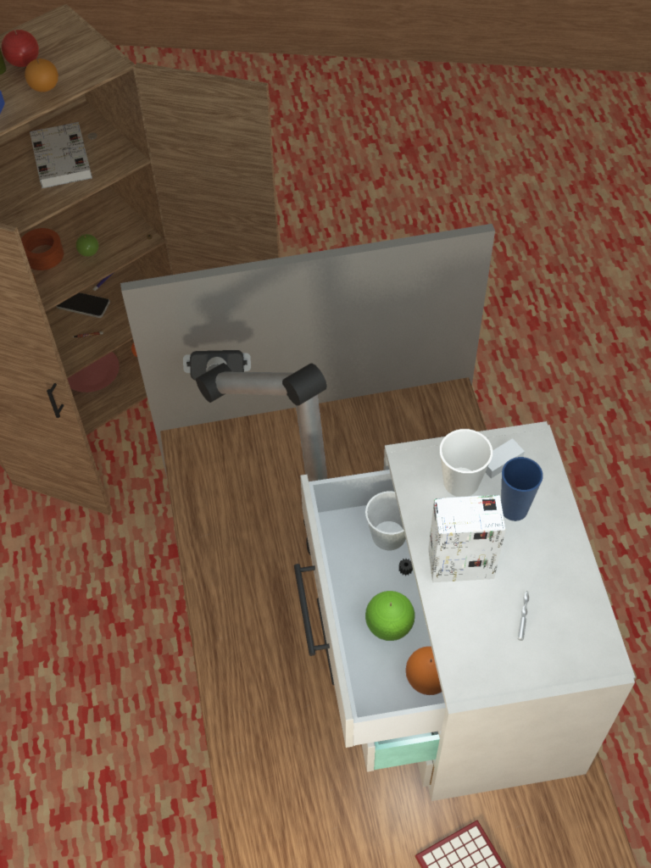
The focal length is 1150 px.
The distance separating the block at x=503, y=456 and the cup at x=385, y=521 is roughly 26 cm.
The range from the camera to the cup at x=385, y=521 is 209 cm.
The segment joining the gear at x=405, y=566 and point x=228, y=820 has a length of 57 cm.
